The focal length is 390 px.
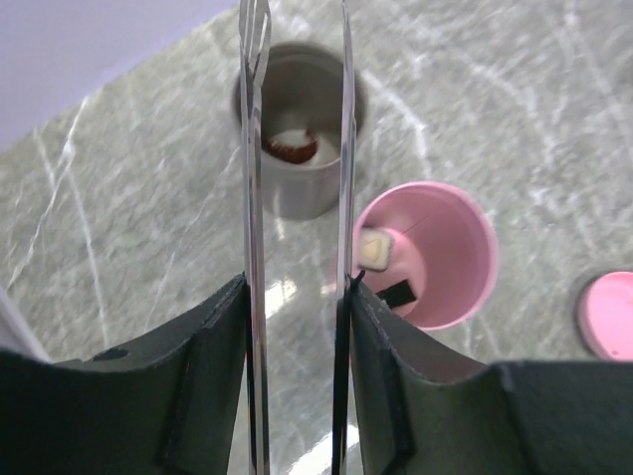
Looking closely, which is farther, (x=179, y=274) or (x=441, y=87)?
(x=441, y=87)

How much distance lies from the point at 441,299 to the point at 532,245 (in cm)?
17.2

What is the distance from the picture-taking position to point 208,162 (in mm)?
436

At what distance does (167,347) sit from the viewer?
0.08m

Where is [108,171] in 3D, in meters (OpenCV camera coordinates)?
(-0.229, -0.073, 0.427)

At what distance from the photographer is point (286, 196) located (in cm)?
35.3

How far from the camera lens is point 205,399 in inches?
3.51

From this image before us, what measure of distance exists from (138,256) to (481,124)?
42.0 cm

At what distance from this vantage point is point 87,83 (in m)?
0.44

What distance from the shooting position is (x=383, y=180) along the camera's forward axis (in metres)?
0.45

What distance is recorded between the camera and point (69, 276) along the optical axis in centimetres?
40.3

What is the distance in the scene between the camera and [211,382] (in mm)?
93

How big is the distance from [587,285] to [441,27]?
0.36m

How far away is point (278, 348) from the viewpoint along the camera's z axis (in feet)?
1.32

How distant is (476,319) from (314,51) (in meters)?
0.32

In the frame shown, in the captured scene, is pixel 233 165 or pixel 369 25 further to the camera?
pixel 369 25

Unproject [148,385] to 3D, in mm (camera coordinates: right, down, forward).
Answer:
(-26, 23, 60)

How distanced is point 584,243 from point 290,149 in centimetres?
35.4

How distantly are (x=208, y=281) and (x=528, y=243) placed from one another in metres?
0.36

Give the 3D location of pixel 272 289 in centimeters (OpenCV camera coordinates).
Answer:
(-4.7, 5.5, 41.4)

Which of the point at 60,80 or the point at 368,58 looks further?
the point at 368,58
